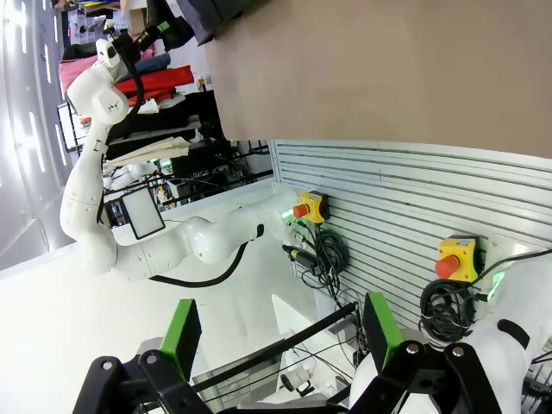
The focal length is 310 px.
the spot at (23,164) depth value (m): 3.3
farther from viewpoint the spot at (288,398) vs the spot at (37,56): spot at (37,56)
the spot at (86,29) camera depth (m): 5.2
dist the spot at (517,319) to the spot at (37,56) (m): 6.5
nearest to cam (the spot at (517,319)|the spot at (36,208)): spot at (517,319)
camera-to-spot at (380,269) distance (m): 0.8
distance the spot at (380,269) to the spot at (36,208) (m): 4.5
